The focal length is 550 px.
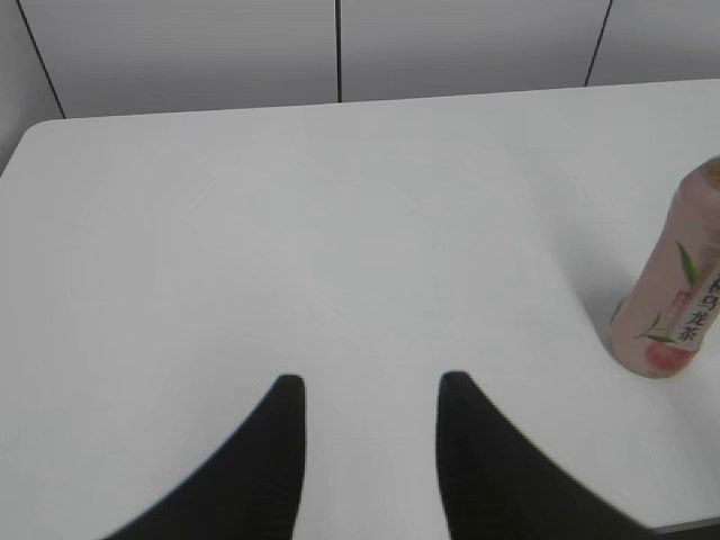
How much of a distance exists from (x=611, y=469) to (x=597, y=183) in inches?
13.42

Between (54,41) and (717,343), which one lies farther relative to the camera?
(54,41)

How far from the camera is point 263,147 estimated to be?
0.656 metres

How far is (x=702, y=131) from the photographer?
2.342ft

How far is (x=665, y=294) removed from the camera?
395 millimetres

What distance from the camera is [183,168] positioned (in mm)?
624

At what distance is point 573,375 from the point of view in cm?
44.3

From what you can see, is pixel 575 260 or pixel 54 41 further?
pixel 54 41

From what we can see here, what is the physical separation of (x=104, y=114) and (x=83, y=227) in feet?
0.882

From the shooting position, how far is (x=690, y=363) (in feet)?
1.480

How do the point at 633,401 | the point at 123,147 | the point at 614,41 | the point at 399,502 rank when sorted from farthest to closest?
the point at 614,41, the point at 123,147, the point at 633,401, the point at 399,502

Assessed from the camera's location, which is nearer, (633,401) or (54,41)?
(633,401)

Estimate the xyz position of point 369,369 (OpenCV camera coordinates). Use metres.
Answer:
(0.008, 0.095, 0.444)

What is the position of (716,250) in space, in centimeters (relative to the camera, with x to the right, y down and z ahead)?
(22.4, -0.1, 35.2)

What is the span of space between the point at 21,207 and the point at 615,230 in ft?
1.997

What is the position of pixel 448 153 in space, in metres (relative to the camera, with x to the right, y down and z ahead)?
(0.105, -0.117, 0.662)

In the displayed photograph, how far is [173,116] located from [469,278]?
42.7 cm

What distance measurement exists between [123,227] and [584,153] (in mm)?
527

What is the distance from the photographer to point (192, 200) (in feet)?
1.919

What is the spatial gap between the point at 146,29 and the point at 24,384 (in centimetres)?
46.1

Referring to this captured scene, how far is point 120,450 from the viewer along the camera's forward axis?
39.5 cm

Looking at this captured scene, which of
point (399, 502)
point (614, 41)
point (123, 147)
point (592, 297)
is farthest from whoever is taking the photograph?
point (614, 41)

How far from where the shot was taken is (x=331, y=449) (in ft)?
1.298
